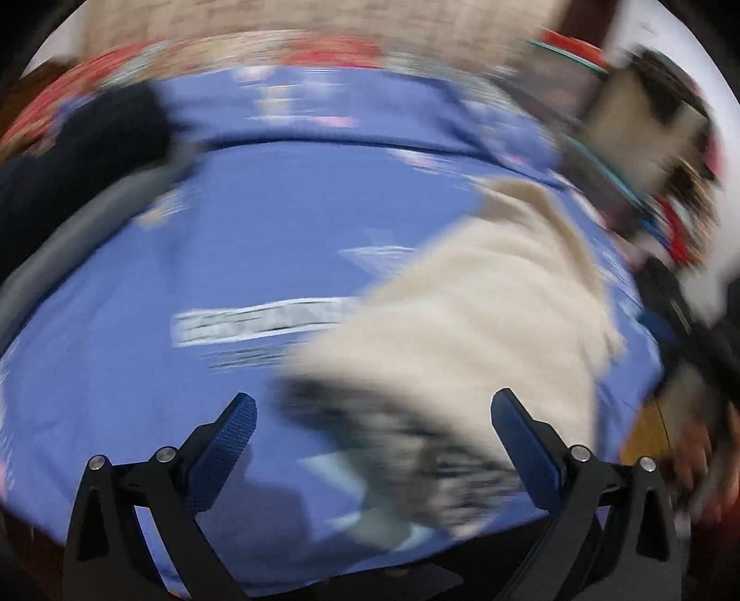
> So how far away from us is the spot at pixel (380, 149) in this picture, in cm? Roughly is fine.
56
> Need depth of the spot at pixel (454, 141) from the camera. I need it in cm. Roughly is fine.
59
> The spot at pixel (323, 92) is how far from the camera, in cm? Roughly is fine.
47
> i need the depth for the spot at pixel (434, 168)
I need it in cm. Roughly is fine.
56
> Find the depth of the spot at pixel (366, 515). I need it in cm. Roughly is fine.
18
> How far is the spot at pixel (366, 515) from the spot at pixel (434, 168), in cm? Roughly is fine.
62
